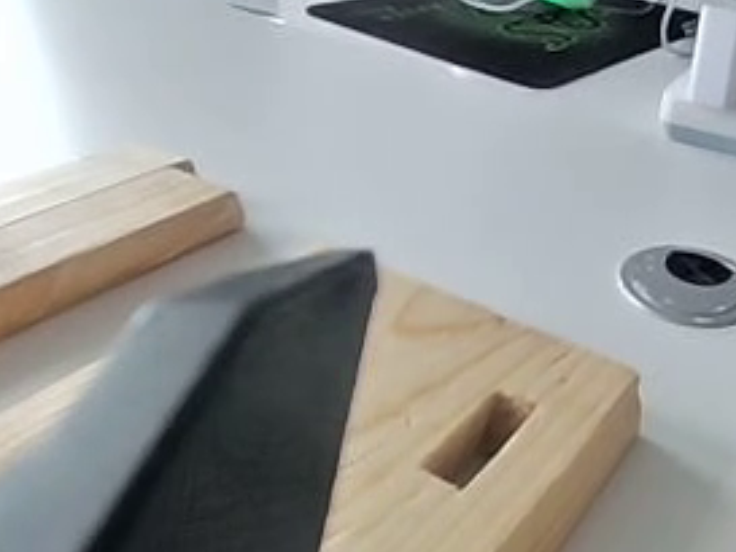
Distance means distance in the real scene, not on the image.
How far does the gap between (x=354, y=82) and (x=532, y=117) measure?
0.119 m

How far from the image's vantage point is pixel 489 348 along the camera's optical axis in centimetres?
25.0

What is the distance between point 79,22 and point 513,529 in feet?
1.747

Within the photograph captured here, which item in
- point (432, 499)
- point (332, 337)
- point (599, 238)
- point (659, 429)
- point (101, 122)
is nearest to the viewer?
point (332, 337)

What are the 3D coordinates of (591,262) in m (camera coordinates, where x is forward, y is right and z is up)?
(0.337, 0.094, 0.006)

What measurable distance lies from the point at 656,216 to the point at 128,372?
33.6cm

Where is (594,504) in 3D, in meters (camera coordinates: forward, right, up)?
(0.225, 0.063, -0.065)

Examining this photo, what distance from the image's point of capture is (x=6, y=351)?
0.306 meters

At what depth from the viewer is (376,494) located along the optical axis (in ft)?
0.675

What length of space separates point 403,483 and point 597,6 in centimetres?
60.8

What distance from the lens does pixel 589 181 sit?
405 mm

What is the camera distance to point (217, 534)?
0.073 metres

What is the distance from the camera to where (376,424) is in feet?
0.742

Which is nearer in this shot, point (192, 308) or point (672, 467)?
point (192, 308)

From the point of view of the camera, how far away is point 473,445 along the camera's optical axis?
0.229 metres

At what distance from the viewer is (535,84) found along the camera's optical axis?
0.537 metres

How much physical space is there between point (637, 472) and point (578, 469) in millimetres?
33

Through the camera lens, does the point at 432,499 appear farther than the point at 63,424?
Yes

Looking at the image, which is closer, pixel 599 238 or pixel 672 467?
pixel 672 467

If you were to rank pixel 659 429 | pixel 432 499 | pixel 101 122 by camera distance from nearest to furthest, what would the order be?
pixel 432 499 → pixel 659 429 → pixel 101 122

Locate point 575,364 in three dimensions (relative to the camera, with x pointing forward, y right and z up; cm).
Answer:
(24.0, 6.2, -2.7)

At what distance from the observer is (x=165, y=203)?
35.3 cm

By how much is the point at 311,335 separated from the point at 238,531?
2.1cm
